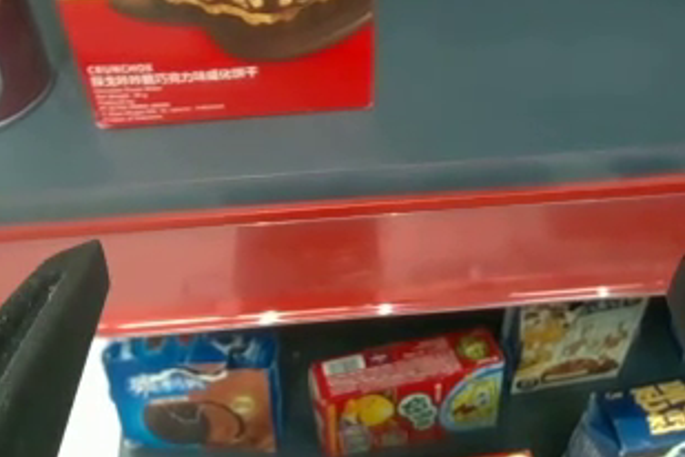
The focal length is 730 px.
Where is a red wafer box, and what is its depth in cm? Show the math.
Pixel: (402, 393)
Edges: (313, 410), (501, 376)
Size in the image = √((501 − 313)² + (410 − 376)²) = 191 px
True size ≈ 12.3 cm
Distance = focal length × true size ÷ size in the image = 730 × 12.3 ÷ 191 = 47.0 cm
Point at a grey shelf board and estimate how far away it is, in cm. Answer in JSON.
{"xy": [584, 65], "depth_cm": 23.9}
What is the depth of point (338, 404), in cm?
46.5
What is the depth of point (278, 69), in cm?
20.8
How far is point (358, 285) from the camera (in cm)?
21.1
